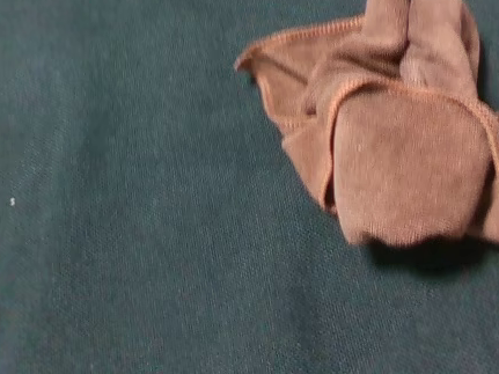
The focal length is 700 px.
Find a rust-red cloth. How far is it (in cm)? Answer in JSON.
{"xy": [411, 125], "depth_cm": 34.1}
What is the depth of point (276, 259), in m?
0.366
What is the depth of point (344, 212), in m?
0.333
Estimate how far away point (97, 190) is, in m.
0.403
